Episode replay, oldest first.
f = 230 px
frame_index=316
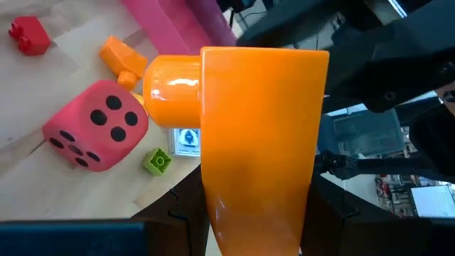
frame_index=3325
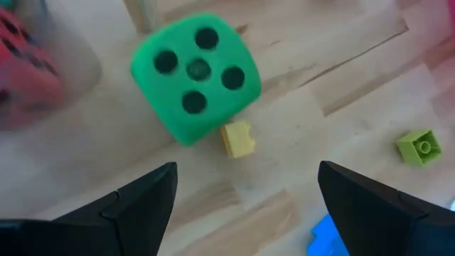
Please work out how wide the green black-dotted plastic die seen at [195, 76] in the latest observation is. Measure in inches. 3.1 in
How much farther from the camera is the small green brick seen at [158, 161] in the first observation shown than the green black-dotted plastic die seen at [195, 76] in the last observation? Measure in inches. 7.9 in
